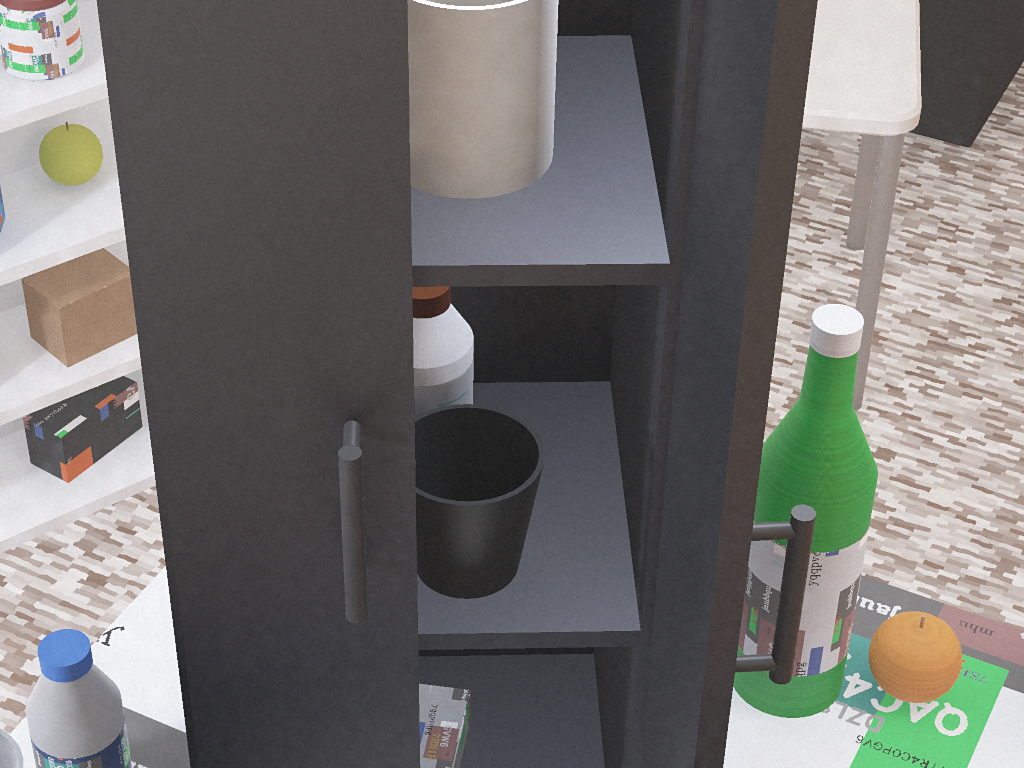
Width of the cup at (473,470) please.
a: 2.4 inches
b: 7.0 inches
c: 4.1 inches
a
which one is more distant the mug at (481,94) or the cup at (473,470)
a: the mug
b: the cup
b
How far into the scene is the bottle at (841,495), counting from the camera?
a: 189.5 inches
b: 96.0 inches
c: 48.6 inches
c
